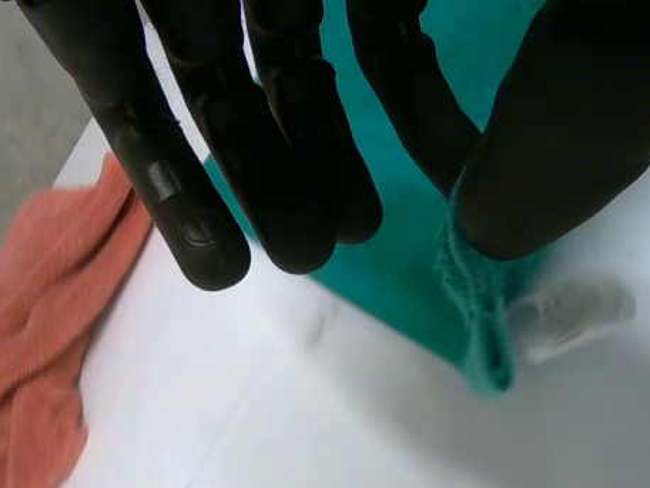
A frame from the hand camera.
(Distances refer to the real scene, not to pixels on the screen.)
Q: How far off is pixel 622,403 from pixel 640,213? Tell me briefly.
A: About 2.8 in, straight-line.
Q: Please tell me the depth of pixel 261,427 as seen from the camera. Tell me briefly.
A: 10.8 in.
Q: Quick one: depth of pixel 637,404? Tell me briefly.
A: It's about 6.8 in away.
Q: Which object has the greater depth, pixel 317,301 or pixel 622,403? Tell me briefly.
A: Pixel 317,301, I'd say.
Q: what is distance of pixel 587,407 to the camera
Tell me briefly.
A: Maybe 7.2 in.
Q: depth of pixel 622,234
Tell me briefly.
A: Its depth is about 8.0 in.
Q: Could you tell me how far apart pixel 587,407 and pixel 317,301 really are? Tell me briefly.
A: About 5.7 in, straight-line.
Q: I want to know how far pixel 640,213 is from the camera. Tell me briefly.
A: Close to 8.0 in.
